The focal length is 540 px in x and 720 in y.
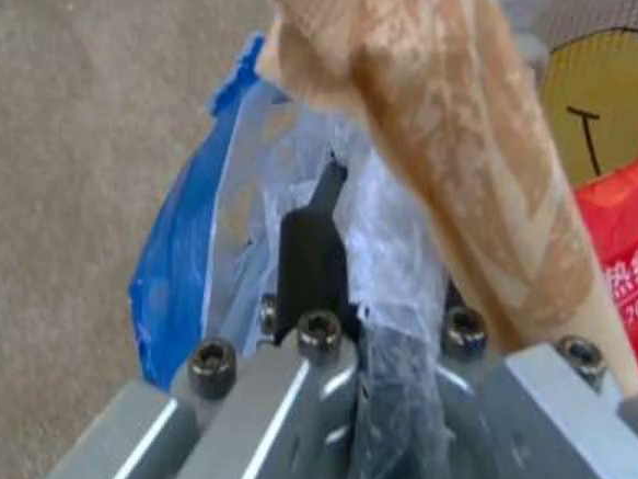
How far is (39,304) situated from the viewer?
0.481 meters

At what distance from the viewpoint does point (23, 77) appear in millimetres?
577

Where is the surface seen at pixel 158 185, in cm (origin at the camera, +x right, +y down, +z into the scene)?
(-17.0, -4.3, 55.9)

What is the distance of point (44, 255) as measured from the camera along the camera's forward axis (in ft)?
1.639

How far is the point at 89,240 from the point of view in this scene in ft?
1.695

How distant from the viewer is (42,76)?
58.3cm

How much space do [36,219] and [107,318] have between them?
0.108 m

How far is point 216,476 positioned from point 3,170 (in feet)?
1.803

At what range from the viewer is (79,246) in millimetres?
512

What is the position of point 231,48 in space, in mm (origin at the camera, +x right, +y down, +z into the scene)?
(-112, -182, 668)

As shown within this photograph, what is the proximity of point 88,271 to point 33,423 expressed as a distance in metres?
0.113

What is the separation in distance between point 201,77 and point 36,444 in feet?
1.149

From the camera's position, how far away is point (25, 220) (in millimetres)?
509

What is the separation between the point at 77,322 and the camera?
0.482 metres

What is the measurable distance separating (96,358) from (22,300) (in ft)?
0.265

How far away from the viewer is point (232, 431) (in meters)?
0.081

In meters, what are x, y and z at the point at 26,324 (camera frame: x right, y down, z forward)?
(-0.260, 0.057, 0.470)

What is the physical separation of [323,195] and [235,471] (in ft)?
0.227
